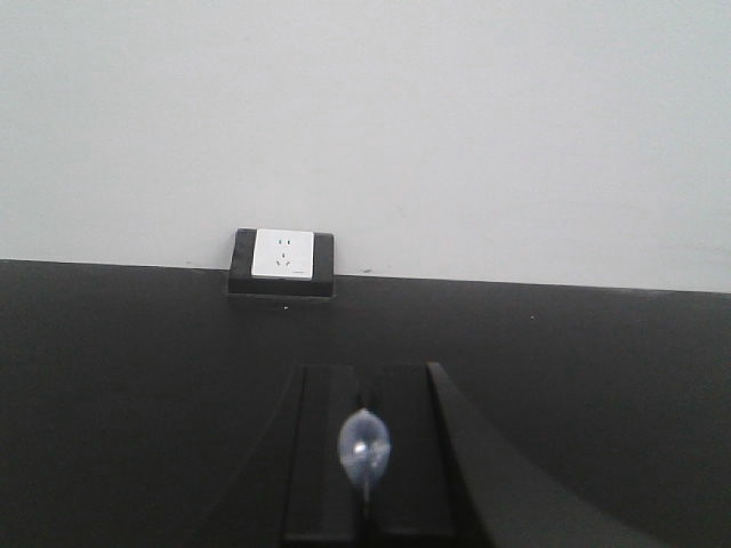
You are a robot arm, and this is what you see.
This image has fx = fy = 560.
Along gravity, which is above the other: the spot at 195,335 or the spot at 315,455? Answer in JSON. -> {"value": "spot at 315,455"}
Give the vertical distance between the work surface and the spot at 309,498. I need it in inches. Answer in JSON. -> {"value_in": 10.4}
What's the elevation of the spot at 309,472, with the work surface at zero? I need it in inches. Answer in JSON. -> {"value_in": 10.4}
